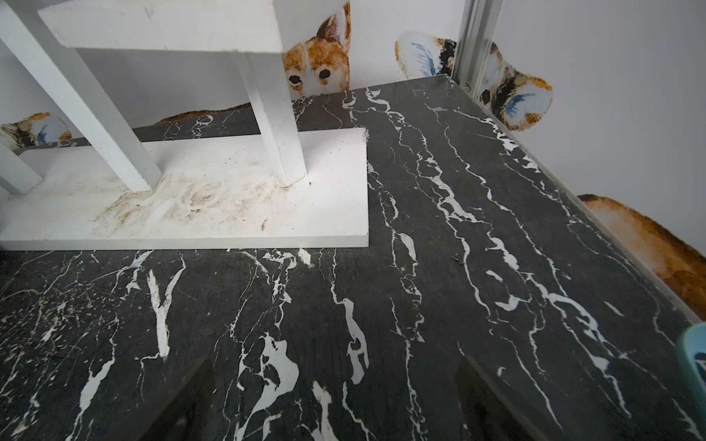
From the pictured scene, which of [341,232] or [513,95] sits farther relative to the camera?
[513,95]

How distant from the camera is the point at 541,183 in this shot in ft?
0.832

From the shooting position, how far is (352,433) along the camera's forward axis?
0.468ft

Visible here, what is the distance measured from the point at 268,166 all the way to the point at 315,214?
87 mm

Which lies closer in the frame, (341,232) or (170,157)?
(341,232)

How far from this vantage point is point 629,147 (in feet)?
0.810

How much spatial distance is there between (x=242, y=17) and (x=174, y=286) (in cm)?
19.4

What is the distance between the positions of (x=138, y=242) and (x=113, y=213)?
51 millimetres

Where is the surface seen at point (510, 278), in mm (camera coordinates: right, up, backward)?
(113, -39, -196)

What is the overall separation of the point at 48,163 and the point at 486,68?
1.992 feet

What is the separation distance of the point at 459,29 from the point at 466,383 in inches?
18.05

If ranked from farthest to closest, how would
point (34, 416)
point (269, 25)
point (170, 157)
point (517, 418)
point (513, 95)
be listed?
1. point (513, 95)
2. point (170, 157)
3. point (34, 416)
4. point (269, 25)
5. point (517, 418)

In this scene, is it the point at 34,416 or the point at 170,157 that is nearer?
the point at 34,416

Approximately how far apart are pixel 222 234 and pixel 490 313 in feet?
0.700

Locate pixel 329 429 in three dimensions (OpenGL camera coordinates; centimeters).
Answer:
(-1.3, -11.0, -14.4)

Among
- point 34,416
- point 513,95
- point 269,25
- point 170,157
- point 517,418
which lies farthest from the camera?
point 513,95

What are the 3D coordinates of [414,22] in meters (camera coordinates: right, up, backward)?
(0.088, 0.269, -0.388)

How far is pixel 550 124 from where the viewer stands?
320 millimetres

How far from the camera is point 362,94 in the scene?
0.388 meters

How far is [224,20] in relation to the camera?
0.097 metres

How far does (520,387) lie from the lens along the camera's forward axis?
154 mm

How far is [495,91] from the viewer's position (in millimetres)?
400

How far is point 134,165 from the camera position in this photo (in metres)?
0.239
